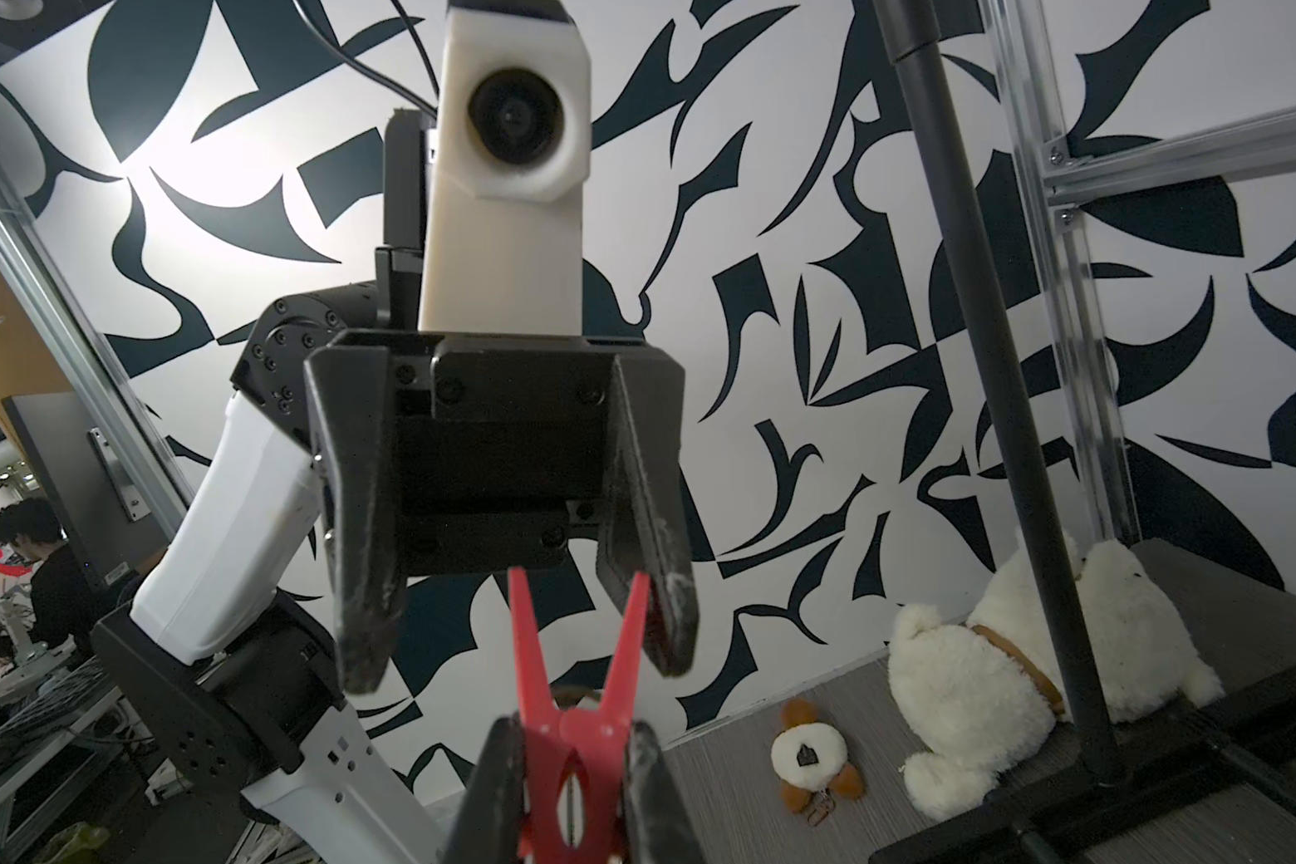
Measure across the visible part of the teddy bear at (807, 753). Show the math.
Actual span: about 7.4 cm
Edge pixels: (772, 765), (844, 742)
Apparent span = sqrt((844 - 772)^2 + (765 - 742)^2) = 76 px
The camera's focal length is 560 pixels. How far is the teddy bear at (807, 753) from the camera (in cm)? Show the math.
Distance = focal length * actual span / apparent span = 560 * 7.4 / 76 = 54.5 cm
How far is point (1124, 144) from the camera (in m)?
0.520
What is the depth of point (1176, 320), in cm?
53.8
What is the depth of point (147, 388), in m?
0.620
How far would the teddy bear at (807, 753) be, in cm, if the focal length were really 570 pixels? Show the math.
Distance = focal length * actual span / apparent span = 570 * 7.4 / 76 = 55.5 cm
